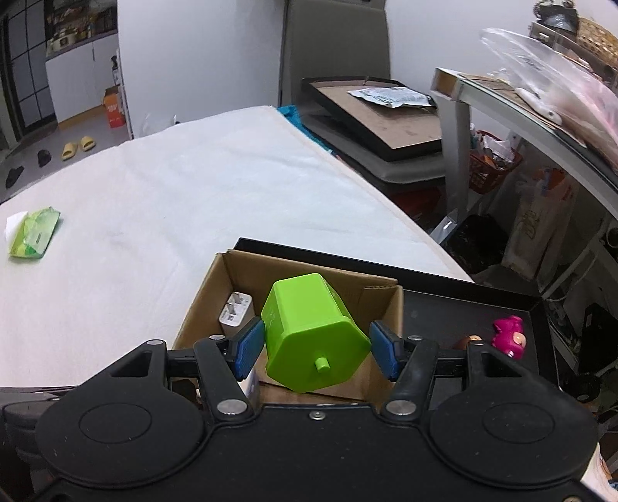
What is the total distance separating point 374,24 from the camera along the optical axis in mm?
705

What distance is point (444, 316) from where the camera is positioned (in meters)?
0.30

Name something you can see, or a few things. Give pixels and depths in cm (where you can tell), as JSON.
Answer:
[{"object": "white plug adapter", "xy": [236, 315], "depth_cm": 23.2}, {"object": "black tray", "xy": [456, 305], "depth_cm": 31.3}, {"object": "lime-green hexagonal block", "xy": [313, 336], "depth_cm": 11.2}, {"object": "green packet", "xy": [35, 234]}]

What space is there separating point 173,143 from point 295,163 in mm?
279

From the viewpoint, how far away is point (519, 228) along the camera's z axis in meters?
0.53

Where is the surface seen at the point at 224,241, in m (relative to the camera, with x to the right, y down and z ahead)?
(-0.117, -0.016, 0.350)

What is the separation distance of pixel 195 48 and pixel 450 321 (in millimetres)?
1540

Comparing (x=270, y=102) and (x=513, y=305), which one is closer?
(x=513, y=305)

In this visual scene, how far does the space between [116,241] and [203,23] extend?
1322 mm

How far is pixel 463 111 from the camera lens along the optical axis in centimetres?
33.9

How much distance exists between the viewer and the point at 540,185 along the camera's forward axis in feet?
1.55

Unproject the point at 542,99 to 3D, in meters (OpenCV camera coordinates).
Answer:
(0.287, -0.199, 0.241)

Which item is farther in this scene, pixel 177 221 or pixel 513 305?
pixel 177 221

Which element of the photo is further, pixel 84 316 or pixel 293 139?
pixel 293 139

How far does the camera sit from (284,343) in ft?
0.36

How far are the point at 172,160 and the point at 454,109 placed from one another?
485mm

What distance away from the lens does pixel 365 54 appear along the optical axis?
75.4 centimetres

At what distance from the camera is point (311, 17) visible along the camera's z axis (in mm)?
603
